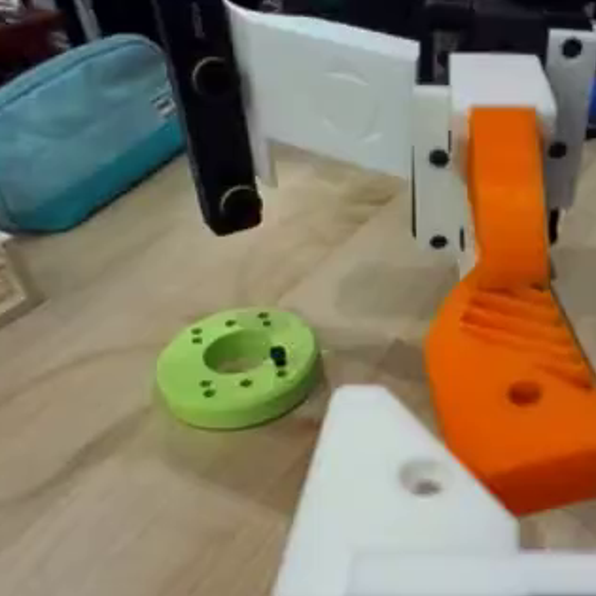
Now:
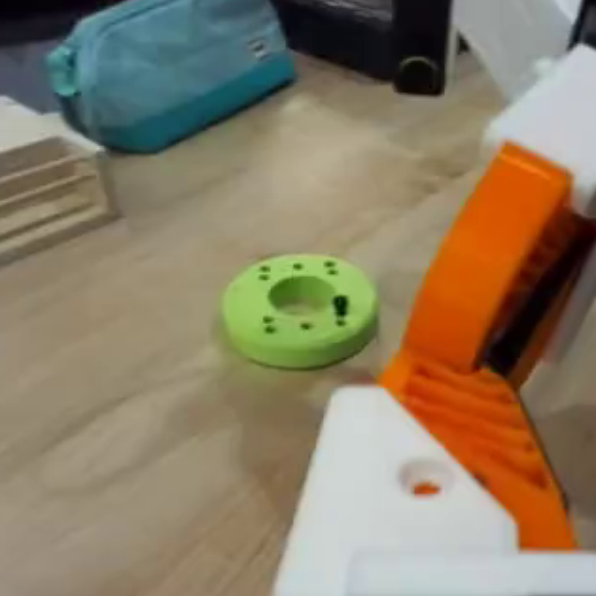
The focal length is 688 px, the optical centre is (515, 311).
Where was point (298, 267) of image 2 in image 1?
[231, 324]
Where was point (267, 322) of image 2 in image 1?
[206, 386]
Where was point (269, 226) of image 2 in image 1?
[199, 284]
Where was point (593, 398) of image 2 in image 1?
hidden
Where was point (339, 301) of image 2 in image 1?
[277, 352]
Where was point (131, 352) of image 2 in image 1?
[68, 441]
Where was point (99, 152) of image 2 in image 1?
[5, 240]
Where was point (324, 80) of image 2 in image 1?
hidden
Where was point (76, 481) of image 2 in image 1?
[23, 587]
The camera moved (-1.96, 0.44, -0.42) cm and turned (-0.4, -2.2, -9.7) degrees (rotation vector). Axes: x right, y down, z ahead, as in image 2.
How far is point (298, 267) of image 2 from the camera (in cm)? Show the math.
Same point in image 1: (231, 324)
Lens distortion: small
With the camera's turn undone = (231, 324) rotated by (0.4, 2.2, 9.7) degrees = (264, 274)
Parallax in x = 264 - 298 = -34 px
Pixels from centre = 264 - 515 = -251 px
Depth = (focal length · move right - pixels from centre · move ahead) / parallax = (688 · (-1.96) - (-251) · (-0.42)) / (-34) = (-1348.48 - 105.42) / (-34) = -1453.9 / (-34) = 42.8 cm
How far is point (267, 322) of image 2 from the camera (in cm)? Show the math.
Same point in image 1: (206, 386)
Lens distortion: small
With the camera's turn undone = (206, 386) rotated by (0.4, 2.2, 9.7) degrees = (230, 330)
Parallax in x = 230 - 267 = -37 px
Pixels from centre = 230 - 515 = -285 px
Depth = (focal length · move right - pixels from centre · move ahead) / parallax = (688 · (-1.96) - (-285) · (-0.42)) / (-37) = (-1348.48 - 119.7) / (-37) = -1468.18 / (-37) = 39.7 cm
